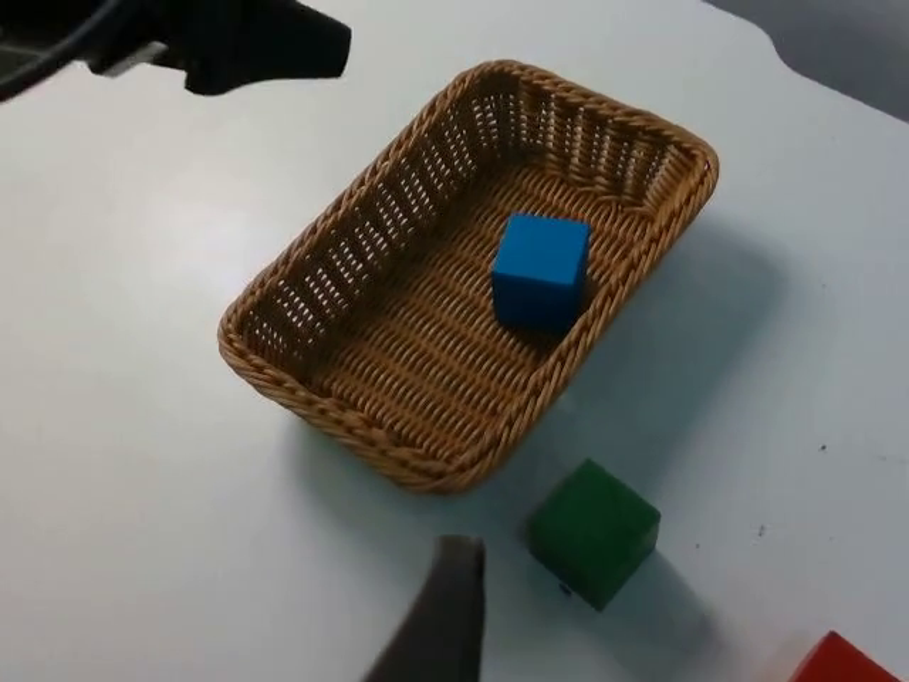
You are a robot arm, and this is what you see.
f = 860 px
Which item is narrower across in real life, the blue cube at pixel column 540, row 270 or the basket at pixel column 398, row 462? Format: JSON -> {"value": "blue cube"}
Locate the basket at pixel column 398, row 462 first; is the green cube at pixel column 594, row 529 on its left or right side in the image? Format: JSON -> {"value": "right"}
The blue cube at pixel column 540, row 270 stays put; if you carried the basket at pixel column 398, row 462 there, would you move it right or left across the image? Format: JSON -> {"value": "right"}
